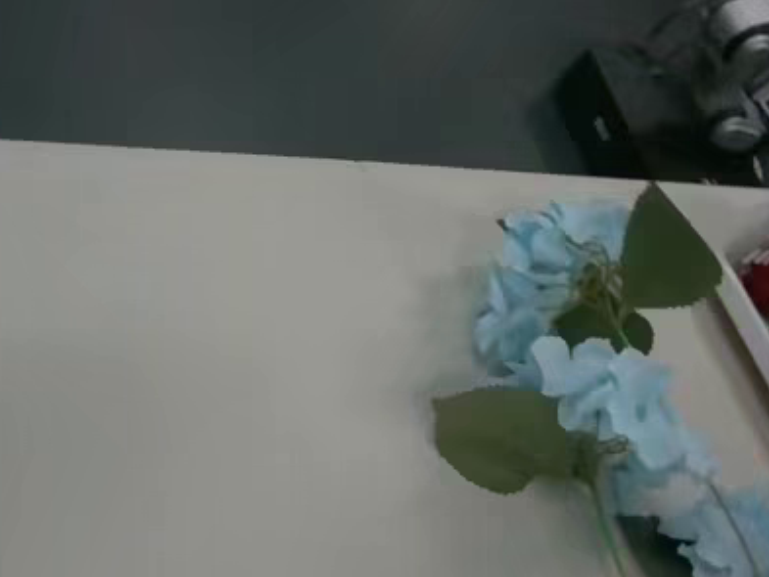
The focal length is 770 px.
In this image, is the serrated leaf at (660, 257) narrower than 3 centimeters? Yes or no?
Answer:
No.
For the log: distance between the serrated leaf at (660, 257) and the stem at (605, 521), in centimeters? Digits only.
Answer:
19.3
If I'm looking through this camera, how far away is the serrated leaf at (660, 257), in centimeters? Digits only.
Answer:
54.2
